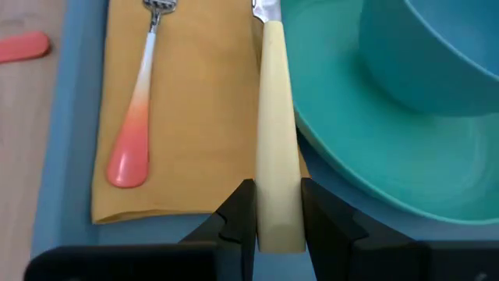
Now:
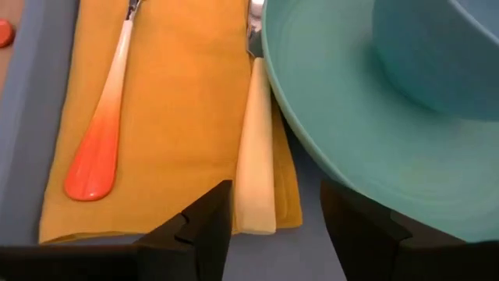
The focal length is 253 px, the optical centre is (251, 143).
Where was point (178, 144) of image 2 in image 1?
[200, 139]
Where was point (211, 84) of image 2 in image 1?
[226, 88]
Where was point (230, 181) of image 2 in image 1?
on the gripper
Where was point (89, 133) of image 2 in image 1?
[124, 131]
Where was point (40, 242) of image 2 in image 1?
[94, 221]
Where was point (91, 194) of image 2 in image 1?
[130, 182]
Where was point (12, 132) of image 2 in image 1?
[65, 129]
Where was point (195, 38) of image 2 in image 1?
[209, 48]
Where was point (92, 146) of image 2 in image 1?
[128, 141]
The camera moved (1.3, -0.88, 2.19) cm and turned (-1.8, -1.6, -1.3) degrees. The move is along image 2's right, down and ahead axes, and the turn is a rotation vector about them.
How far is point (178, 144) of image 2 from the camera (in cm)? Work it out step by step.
In image 1: (200, 139)
Lens distortion: small
Without the rotation = (200, 139) rotated by (1.8, 1.6, 1.3) degrees = (207, 130)
Disparity in x = 207 - 178 = 29 px
Pixels from centre = 207 - 251 = -44 px
Depth = (focal length * move right - pixels from centre * move ahead) / disparity = (253 * 1.3 - (-44) * 2.19) / 29 = (328.9 - (-96.36)) / 29 = 425.26 / 29 = 14.7 cm
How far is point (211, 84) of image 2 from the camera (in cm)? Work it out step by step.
In image 1: (226, 88)
Lens distortion: small
Without the rotation = (226, 88) rotated by (1.8, 1.6, 1.3) degrees = (234, 79)
Disparity in x = 234 - 211 = 23 px
Pixels from centre = 234 - 251 = -17 px
Depth = (focal length * move right - pixels from centre * move ahead) / disparity = (253 * 1.3 - (-17) * 2.19) / 23 = (328.9 - (-37.23)) / 23 = 366.13 / 23 = 15.9 cm
